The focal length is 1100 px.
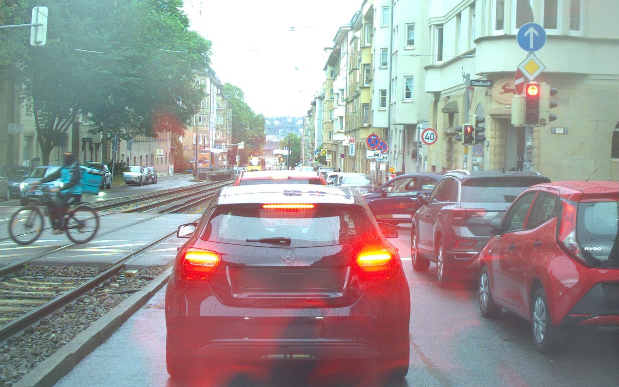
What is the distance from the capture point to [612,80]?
34.3 m

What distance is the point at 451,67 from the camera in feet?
157

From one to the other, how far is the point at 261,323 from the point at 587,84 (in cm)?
2851

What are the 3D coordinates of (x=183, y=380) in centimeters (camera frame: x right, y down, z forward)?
(-88, 135, 784)

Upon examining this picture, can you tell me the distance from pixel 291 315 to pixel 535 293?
297 cm

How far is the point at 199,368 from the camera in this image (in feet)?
25.1

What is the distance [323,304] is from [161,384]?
1241mm

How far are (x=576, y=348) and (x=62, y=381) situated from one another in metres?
4.30

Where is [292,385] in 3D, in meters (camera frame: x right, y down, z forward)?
(-0.10, 1.34, 7.60)

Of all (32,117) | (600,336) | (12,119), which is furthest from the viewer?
(32,117)

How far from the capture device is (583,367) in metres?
8.94

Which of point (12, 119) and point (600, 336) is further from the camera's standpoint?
point (12, 119)

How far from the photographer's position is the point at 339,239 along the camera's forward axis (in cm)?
766

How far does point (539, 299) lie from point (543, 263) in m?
0.32

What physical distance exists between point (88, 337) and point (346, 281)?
9.65 ft

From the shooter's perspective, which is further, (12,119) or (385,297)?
(12,119)

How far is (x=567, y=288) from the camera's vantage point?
353 inches

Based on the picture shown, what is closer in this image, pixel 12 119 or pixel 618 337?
pixel 618 337

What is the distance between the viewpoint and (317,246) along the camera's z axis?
763 centimetres

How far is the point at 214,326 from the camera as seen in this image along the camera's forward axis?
7.61 m

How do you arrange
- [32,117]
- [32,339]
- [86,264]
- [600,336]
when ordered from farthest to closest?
[32,117] > [86,264] > [32,339] > [600,336]

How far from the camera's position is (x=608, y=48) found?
3421cm

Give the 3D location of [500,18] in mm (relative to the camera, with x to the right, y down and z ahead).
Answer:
(6097, -5373, 34935)
